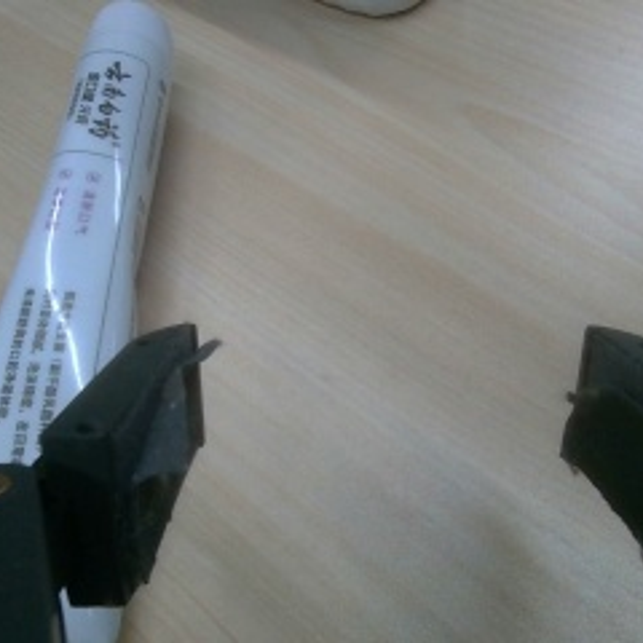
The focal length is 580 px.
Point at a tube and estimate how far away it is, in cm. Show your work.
Location: (65, 325)
Edge pixels: (25, 241), (133, 280)
Apparent size = sqrt((133 - 25)**2 + (280 - 241)**2) = 115 px
Actual size ~ 2.7 cm
Distance = focal length * actual size / apparent size = 580 * 2.7 / 115 = 13.6 cm
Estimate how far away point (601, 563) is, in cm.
12.6
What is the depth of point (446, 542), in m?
0.13
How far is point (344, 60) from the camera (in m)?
0.22
